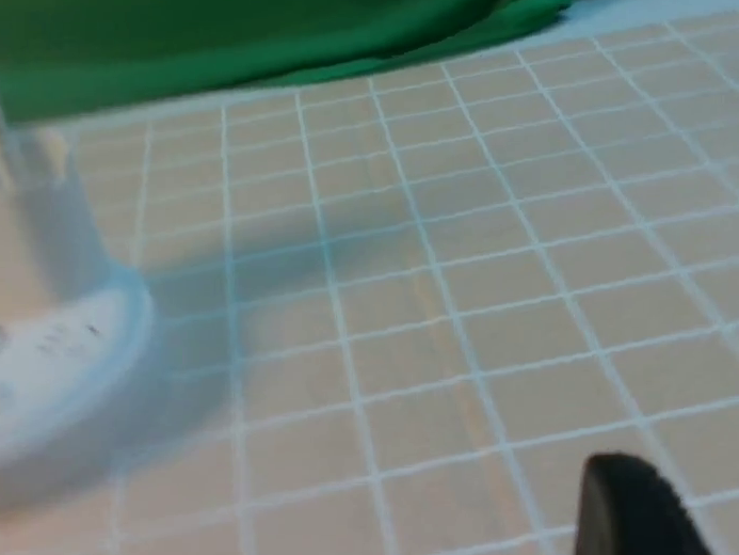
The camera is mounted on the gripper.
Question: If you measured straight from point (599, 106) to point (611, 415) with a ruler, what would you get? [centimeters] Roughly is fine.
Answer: 25

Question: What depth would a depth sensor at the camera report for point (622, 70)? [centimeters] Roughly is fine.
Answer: 59

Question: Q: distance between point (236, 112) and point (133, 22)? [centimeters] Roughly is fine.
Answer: 9

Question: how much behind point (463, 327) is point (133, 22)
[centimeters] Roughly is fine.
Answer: 21

